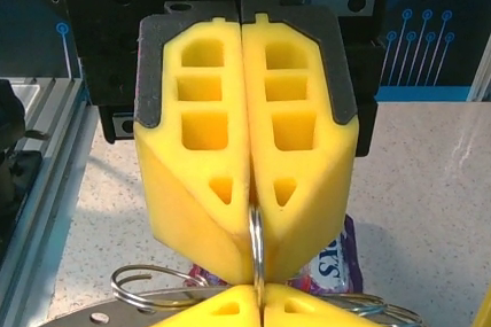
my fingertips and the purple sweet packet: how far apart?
13.1 inches

